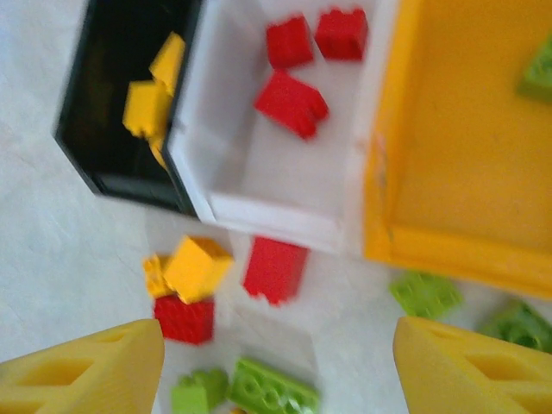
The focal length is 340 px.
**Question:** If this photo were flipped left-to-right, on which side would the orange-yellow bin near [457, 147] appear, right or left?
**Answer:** left

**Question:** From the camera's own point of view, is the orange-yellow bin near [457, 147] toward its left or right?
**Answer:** right

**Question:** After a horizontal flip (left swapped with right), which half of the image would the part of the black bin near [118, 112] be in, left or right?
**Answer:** right

